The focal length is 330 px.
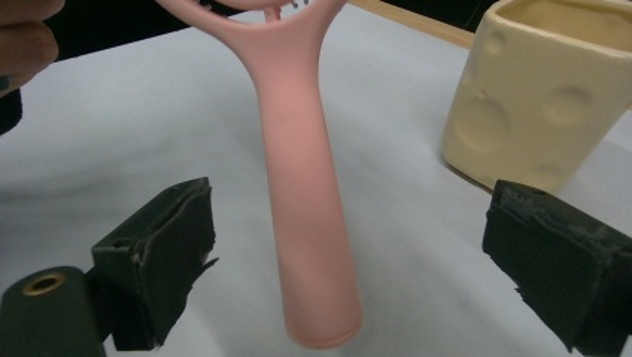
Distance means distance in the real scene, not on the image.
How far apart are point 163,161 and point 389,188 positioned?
0.590ft

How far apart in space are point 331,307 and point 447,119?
6.79 inches

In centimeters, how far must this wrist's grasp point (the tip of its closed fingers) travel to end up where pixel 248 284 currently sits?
10.4

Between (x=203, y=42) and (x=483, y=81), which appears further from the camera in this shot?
(x=203, y=42)

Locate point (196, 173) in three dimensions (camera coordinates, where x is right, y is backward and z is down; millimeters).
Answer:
(-93, -251, -4)

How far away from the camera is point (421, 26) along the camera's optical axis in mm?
486

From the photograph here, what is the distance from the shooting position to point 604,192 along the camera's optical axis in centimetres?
23.2

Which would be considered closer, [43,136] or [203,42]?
[43,136]

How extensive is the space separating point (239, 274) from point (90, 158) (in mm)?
174

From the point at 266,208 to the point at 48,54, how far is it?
5.56 inches

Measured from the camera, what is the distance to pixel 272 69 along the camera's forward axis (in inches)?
3.92

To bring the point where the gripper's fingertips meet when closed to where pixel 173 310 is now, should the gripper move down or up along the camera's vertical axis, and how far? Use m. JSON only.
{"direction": "down", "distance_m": 0.023}

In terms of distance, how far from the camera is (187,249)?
78mm

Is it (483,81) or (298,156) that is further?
(483,81)

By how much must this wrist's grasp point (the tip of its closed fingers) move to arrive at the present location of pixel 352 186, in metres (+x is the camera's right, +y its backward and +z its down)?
(0.019, -0.127, 0.000)

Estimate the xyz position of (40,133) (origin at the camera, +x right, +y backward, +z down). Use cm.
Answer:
(-24.7, -29.0, -4.1)

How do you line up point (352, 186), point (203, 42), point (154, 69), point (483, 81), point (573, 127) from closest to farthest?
point (573, 127)
point (483, 81)
point (352, 186)
point (154, 69)
point (203, 42)

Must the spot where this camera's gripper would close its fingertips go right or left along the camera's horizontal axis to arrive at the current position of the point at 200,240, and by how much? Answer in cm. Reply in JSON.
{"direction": "left", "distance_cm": 3.9}

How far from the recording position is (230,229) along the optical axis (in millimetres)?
214

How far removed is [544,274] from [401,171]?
17.9 cm

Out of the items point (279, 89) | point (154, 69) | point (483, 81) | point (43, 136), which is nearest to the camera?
point (279, 89)

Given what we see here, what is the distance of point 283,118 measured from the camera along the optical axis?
102 millimetres

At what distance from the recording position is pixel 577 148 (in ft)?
0.581

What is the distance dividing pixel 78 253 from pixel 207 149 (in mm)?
115

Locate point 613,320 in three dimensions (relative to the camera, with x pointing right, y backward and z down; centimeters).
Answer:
(5.7, -6.1, 2.7)

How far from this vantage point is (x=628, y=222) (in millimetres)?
213

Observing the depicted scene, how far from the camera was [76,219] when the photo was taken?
0.728ft
